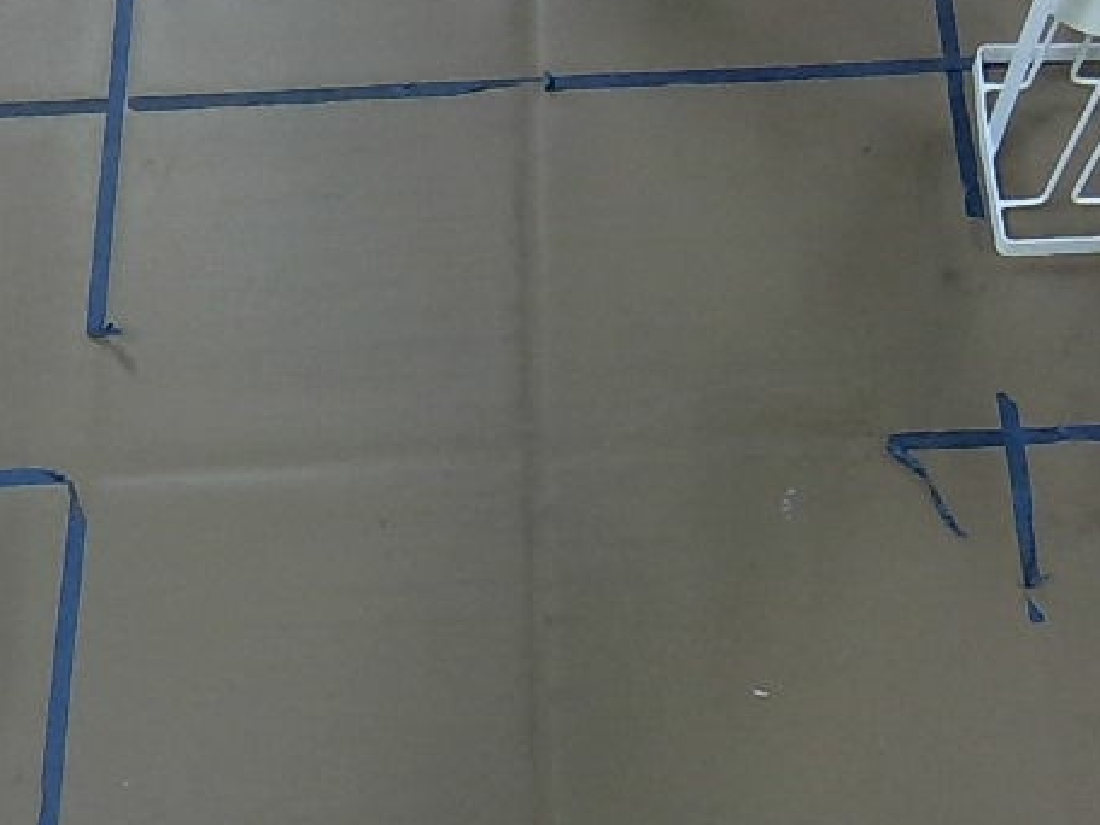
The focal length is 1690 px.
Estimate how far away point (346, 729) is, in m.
0.831
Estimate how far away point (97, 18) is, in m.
1.028
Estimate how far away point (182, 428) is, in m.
0.906
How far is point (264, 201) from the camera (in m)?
0.960
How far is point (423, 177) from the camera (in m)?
0.958
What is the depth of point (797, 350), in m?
0.904
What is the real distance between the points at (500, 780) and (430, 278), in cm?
28.8
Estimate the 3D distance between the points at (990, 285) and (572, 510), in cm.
25.9
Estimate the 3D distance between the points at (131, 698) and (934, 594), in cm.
40.5
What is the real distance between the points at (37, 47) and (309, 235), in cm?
22.2
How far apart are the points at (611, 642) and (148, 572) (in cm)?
24.1
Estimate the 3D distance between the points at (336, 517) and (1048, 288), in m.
0.402
